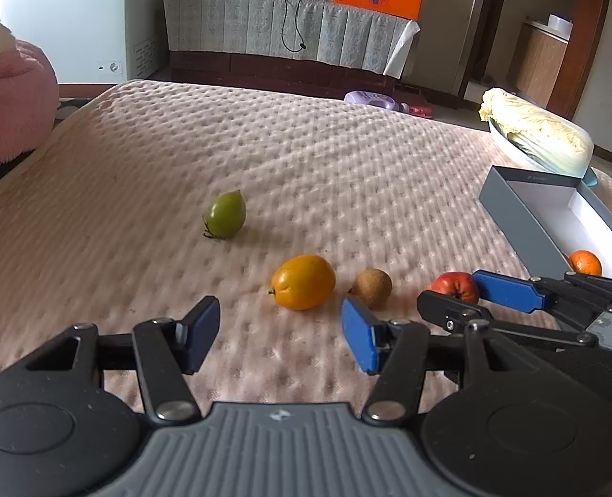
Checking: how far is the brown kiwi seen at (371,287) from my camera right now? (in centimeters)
About 21.8 cm.

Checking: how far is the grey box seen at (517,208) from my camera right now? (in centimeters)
About 28.7 cm.

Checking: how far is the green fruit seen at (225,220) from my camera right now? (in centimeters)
About 24.3 cm.

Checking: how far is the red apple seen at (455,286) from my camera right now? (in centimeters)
About 21.0 cm.

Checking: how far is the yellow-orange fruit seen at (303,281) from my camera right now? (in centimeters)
About 20.6 cm.

